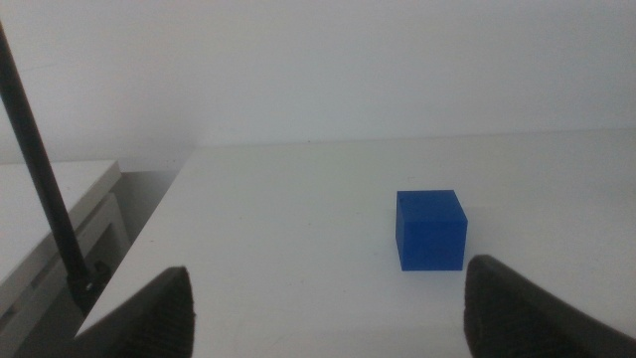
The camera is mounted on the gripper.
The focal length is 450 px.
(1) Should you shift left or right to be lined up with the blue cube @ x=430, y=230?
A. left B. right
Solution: B. right
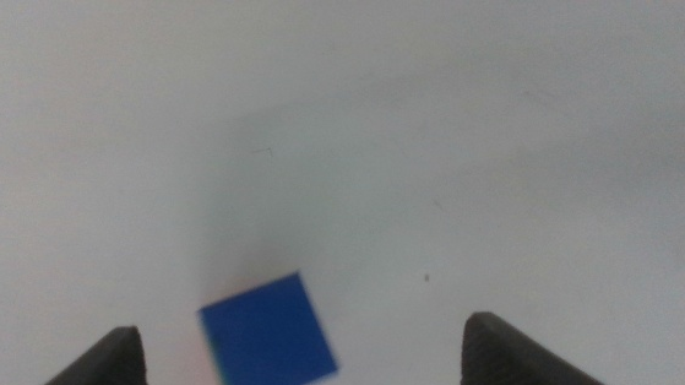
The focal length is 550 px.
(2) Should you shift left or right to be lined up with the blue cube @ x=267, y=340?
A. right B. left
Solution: B. left
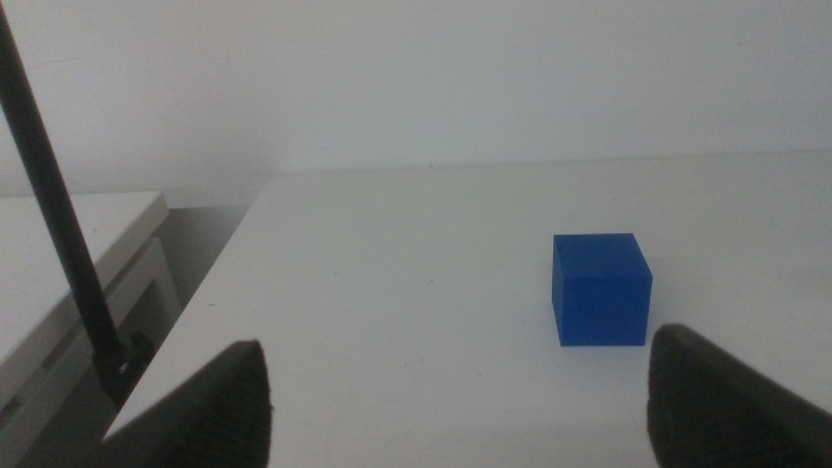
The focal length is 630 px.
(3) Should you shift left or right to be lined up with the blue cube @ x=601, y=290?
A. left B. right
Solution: B. right
